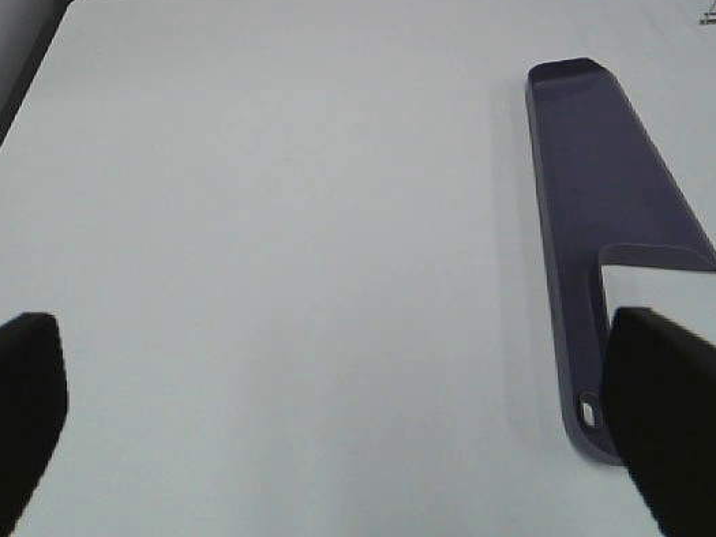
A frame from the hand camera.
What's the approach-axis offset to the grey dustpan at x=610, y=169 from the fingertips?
Roughly 36 cm.
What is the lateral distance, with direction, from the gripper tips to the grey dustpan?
21 cm to the right, roughly.
